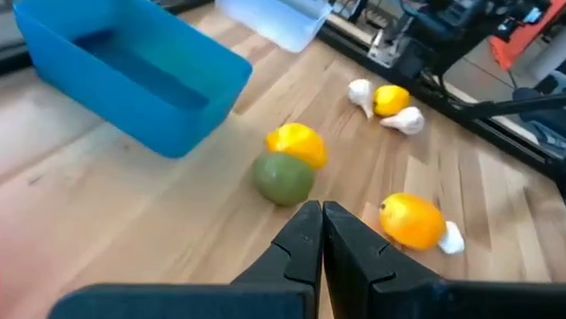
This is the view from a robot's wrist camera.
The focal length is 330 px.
which is closer to the gripper fingertips, the blue plastic bin at pixel [117, 52] or the yellow toy lemon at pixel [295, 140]? -> the yellow toy lemon
Against the yellow fruit at pixel [390, 96], is the yellow toy lemon farther from or nearer to the camera? Reply farther or closer. -> closer
Which lateral direction should the yellow fruit at pixel [390, 96] be displaced in so that it is horizontally centred in the frame, the camera remaining stationary? -> left
